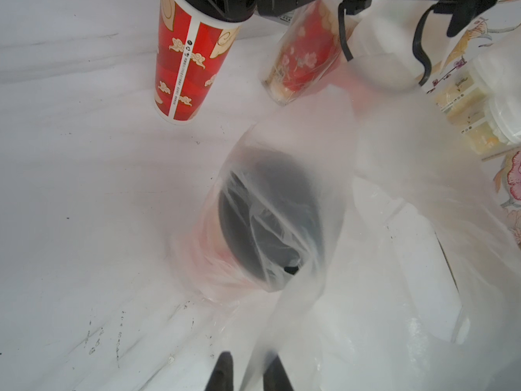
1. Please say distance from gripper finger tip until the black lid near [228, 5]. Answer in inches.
9.0 inches
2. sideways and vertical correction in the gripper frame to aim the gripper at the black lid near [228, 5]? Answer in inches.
left: 0.6 inches, then up: 5.2 inches
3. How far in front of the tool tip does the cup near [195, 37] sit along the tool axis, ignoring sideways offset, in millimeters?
207 millimeters
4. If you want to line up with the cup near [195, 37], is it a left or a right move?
left
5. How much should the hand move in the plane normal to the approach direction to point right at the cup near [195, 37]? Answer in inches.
left: 1.9 inches, then up: 4.6 inches
